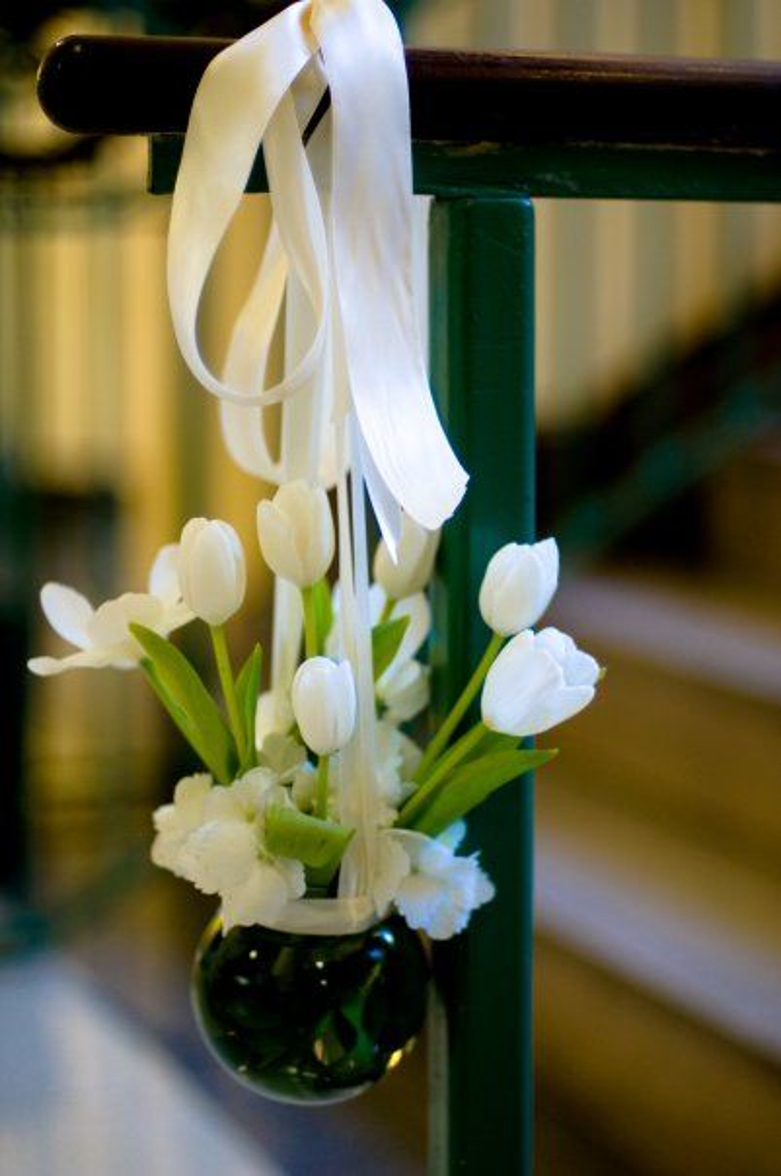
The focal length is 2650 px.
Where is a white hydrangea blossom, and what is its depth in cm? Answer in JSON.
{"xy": [228, 845], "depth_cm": 112.0}
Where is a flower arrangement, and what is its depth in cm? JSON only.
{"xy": [310, 719], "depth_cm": 109.5}
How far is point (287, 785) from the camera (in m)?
1.177
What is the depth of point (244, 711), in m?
1.169
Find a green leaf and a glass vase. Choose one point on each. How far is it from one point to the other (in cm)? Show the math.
Green leaf: pixel (187, 703), depth ≈ 117.8 cm
Glass vase: pixel (310, 1007), depth ≈ 116.3 cm
Difference across the image ≈ 14.4 cm
Depth difference = 117.8 - 116.3 = 1.5 cm
Straight-line distance = sqrt(difference across the image^2 + depth difference^2) = sqrt(14.4^2 + 1.5^2) = 14.5 cm
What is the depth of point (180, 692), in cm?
117.6
